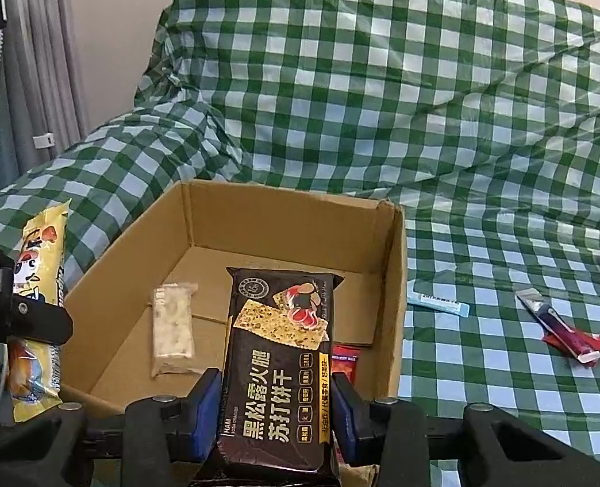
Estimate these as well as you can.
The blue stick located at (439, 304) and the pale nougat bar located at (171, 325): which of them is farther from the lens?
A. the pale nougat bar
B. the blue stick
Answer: B.
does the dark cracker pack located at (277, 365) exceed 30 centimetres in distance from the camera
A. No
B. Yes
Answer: A.
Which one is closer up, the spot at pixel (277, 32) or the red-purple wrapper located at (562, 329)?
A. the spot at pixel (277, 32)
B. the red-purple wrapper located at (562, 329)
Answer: B.
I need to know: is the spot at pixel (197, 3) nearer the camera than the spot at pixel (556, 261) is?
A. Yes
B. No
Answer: B.
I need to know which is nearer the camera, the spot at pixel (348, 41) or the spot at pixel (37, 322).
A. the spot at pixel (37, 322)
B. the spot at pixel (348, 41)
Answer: A.
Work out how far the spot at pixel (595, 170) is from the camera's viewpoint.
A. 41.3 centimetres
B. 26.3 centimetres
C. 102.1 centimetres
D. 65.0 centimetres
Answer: D.
